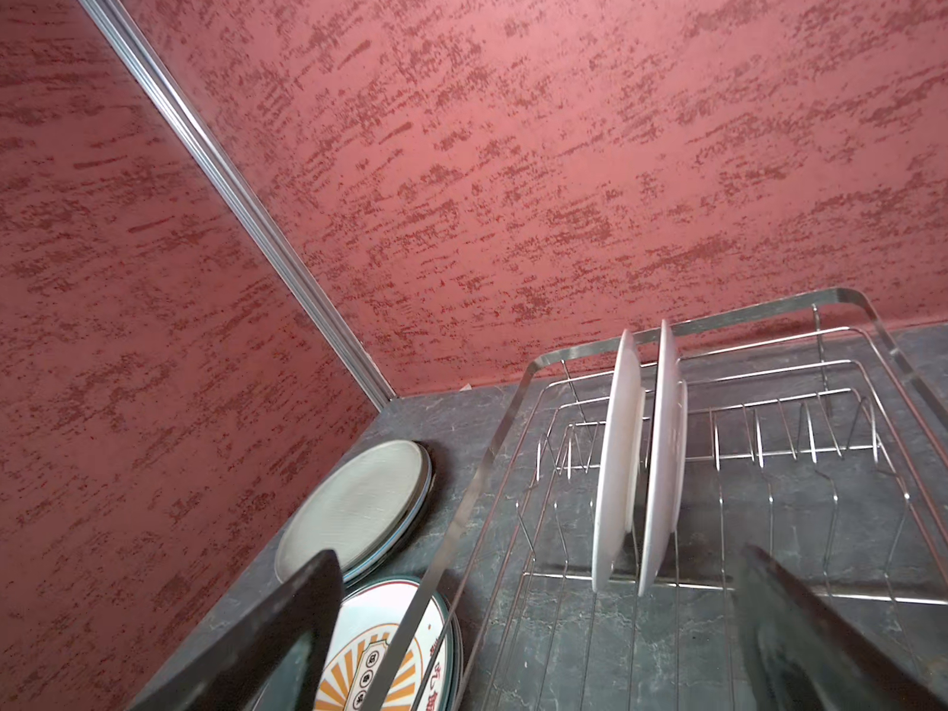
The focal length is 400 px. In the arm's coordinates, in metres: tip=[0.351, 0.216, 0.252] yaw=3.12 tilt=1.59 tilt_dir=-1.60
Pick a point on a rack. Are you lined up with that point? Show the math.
Rack: at (825, 472)
Spot straight below the gripper: below the picture
Error right in the picture ≈ 0.155 m
Error up in the picture ≈ 0.187 m
Picture right, in the arm's axes = (cos(yaw), sin(yaw)) = (cos(3.12), sin(3.12)) = (-1.000, 0.022)
Picture up, in the arm's axes = (-sin(yaw), cos(yaw)) = (-0.022, -1.000)
Move = error right × picture right + error up × picture up = 0.155 × (-1.000, 0.022) + 0.187 × (-0.022, -1.000) = (-0.159, -0.184) m
Goal = tip + move = (0.351, 0.216) + (-0.159, -0.184) = (0.192, 0.032) m
Distance to move = √((-0.159)² + (-0.184)²) = 0.243 m
Lined up (within 0.02 m)? 0.243 ≥ 0.02, so no
